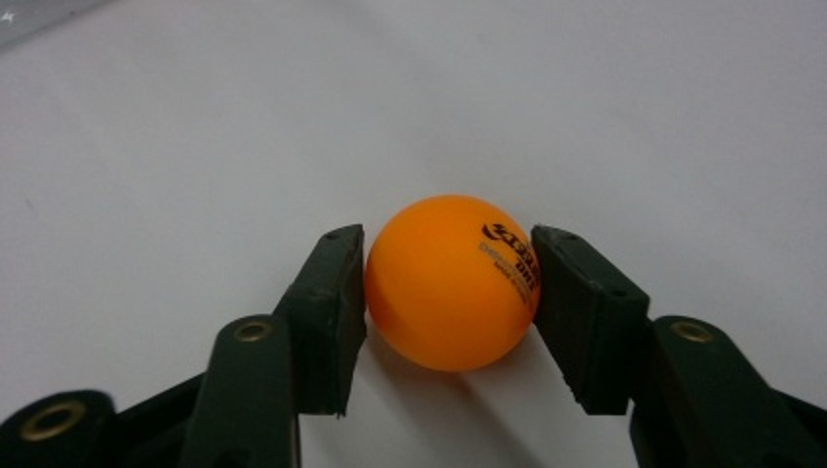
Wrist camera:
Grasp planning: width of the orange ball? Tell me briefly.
3.4 cm or so.
